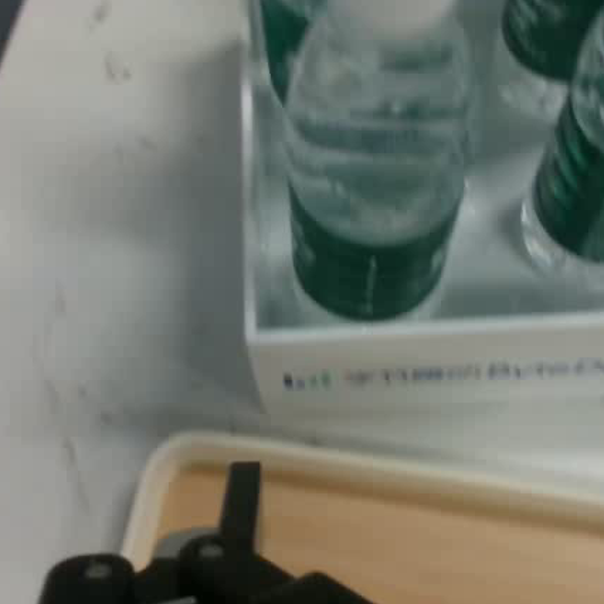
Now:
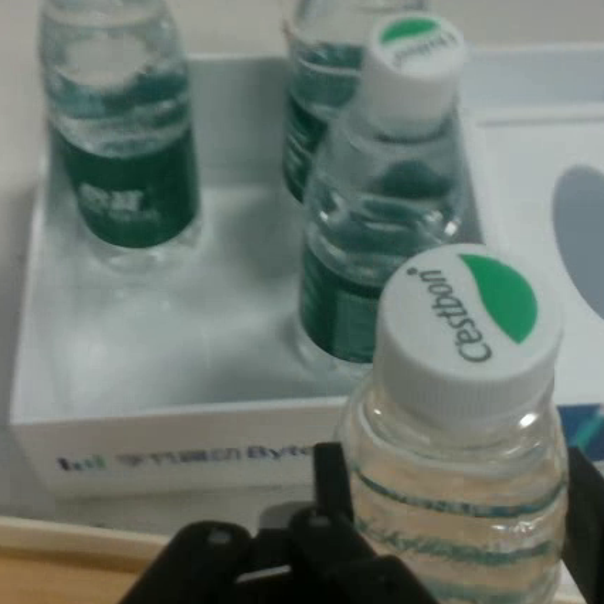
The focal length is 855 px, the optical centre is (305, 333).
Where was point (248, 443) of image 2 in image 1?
[493, 361]
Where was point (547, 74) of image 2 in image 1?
out of view
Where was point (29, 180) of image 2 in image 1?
[204, 46]
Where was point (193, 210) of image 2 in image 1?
hidden
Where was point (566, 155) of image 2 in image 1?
out of view
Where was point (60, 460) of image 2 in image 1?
[285, 377]
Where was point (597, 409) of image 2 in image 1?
out of view
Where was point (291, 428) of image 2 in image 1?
[550, 347]
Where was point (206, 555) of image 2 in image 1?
on the gripper
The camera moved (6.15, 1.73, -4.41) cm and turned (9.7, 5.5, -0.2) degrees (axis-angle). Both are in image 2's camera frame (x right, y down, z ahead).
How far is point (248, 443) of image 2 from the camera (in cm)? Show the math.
Same point in image 1: (493, 361)
Lens distortion: small
With the camera's turn undone = (493, 361) rotated by (-9.7, -5.5, 0.2) degrees = (411, 507)
Disparity in x = 411 - 248 = 163 px
Pixels from centre = 411 - 305 = 106 px
Depth = (focal length * move right - pixels from centre * move ahead) / disparity = (855 * 6.15 - 106 * (-4.41)) / 163 = (5258.25 - (-467.46)) / 163 = 5725.71 / 163 = 35.1 cm
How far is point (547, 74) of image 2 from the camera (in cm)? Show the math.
Same point in image 1: out of view, so can't triangulate
Depth by eye ≈ 45.0 cm
